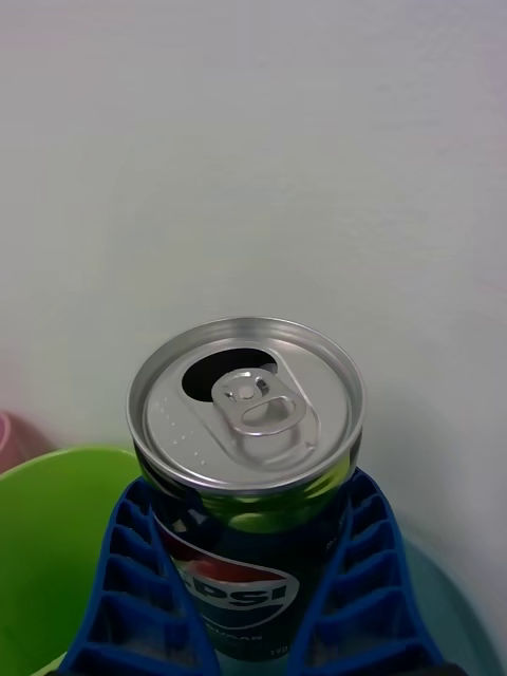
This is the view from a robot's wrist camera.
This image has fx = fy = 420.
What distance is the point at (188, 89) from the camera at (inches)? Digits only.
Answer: 6.8
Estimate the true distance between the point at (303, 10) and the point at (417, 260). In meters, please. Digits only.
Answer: 0.098
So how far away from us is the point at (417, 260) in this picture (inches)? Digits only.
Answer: 6.4
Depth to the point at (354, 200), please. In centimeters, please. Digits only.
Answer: 16.3
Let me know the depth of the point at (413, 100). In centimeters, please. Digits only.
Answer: 14.0
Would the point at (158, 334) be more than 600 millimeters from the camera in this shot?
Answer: No
